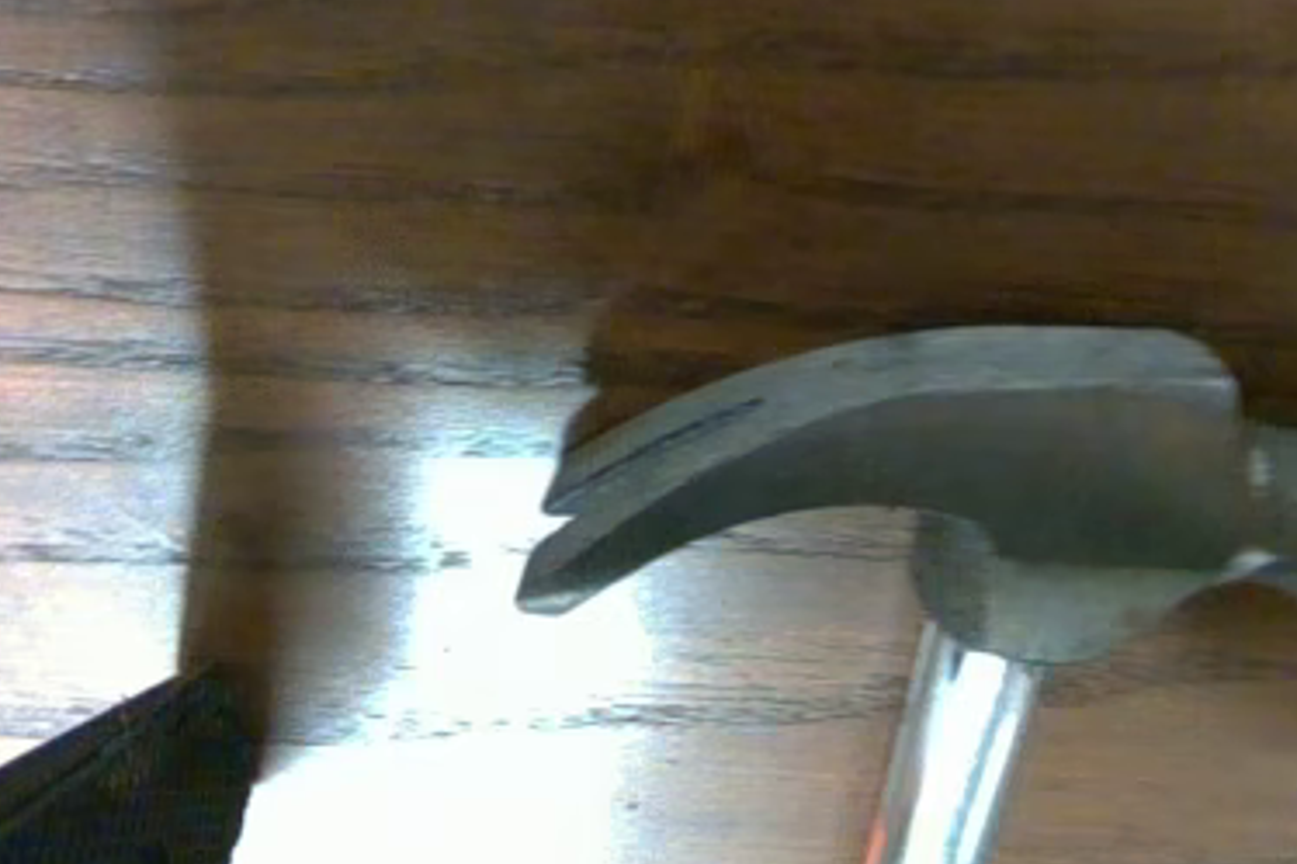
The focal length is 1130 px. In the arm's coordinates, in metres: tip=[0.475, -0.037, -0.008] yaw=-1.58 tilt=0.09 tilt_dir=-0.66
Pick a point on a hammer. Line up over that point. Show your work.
Hammer: pixel (1104, 497)
Spot straight below the gripper: (762, 740)
Gap right in the image ≈ 0.022 m
Gap up in the image ≈ 0.031 m
Image right, in the arm's axes = (cos(yaw), sin(yaw)) = (cos(-1.58), sin(-1.58)) = (-0.009, -1.000)
Image up, in the arm's axes = (-sin(yaw), cos(yaw)) = (1.000, -0.009)
Move = gap right * image right + gap up * image up = 0.022 * (-0.009, -1.000) + 0.031 * (1.000, -0.009) = (0.031, -0.022) m
Target = tip + move = (0.475, -0.037) + (0.031, -0.022) = (0.506, -0.059) m
Length of the move = sqrt(0.031^2 + (-0.022)^2) = 0.038 m
Already lined up (within 0.02 m)? 0.038 >= 0.02, so no
